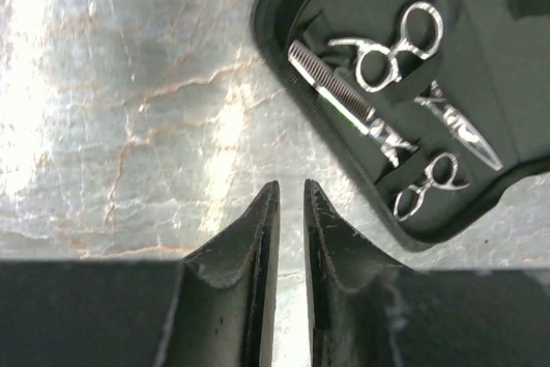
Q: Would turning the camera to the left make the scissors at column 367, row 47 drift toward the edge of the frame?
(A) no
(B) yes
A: (B) yes
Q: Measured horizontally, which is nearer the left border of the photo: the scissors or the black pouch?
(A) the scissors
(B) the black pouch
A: (A) the scissors
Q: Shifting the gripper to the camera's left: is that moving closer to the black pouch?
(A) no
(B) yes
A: (A) no
